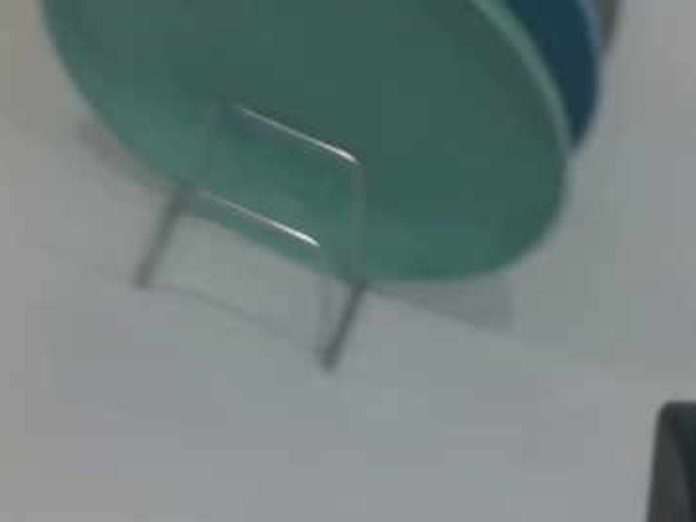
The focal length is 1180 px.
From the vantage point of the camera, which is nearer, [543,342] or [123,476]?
[123,476]

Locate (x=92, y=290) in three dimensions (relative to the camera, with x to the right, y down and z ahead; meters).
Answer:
(-0.106, 0.012, 0.490)

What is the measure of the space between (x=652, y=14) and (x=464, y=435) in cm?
24.6

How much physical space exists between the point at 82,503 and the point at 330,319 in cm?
12.3

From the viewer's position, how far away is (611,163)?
551mm

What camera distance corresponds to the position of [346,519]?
467mm

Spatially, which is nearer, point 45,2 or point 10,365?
point 45,2

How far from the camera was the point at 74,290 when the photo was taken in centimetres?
48.9

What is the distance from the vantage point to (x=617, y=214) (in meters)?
0.54

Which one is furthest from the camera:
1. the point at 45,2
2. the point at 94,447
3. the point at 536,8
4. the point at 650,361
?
the point at 650,361

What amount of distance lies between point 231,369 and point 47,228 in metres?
0.10

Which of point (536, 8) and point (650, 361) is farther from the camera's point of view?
point (650, 361)

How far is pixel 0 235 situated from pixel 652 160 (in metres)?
0.30

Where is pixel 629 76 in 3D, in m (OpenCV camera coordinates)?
(0.138, -0.090, 0.573)

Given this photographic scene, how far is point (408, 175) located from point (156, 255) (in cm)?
12.3

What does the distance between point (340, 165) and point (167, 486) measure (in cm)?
14.1

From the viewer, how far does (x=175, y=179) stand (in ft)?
1.63

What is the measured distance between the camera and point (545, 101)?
362 mm

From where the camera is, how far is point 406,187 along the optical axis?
449 millimetres

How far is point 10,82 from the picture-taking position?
1.719ft

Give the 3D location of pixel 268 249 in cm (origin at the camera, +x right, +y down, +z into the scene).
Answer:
(-3.4, -0.5, 50.8)

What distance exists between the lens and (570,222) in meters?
0.54

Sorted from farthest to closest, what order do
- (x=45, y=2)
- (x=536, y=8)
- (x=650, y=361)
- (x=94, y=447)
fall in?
1. (x=650, y=361)
2. (x=94, y=447)
3. (x=45, y=2)
4. (x=536, y=8)
